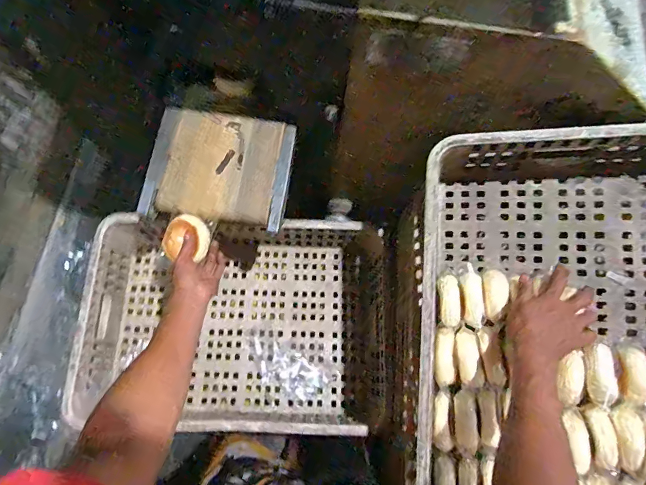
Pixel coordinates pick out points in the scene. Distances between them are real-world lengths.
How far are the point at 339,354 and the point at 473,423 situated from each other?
1.172 feet

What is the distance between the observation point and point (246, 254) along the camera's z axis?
0.973 meters

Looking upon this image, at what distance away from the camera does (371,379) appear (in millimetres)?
884

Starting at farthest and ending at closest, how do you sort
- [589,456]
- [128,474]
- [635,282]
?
[635,282], [589,456], [128,474]

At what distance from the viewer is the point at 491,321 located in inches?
24.97

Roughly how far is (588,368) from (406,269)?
0.400 metres

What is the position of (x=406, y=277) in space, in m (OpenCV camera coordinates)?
(0.188, 0.078, 0.916)

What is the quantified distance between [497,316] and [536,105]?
40.5 centimetres

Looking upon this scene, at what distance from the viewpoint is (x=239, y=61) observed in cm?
82.3

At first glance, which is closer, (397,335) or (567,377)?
(567,377)

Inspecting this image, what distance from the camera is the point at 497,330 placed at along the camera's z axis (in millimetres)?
626

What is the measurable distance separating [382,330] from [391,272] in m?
0.134

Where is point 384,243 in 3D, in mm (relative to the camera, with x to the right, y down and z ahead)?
(144, 2, 945)

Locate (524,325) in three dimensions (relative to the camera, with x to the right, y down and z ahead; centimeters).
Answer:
(29.2, 12.0, 58.8)

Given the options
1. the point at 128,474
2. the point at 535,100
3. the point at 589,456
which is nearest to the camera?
the point at 128,474

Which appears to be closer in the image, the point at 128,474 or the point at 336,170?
the point at 128,474

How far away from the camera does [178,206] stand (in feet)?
2.370

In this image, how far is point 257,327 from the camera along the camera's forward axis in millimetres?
946

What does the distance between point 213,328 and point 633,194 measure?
865mm

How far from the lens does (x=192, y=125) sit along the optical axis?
0.758m

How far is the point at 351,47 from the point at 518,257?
0.547 m

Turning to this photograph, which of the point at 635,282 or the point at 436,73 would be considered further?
the point at 436,73

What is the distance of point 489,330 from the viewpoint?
63.4 cm
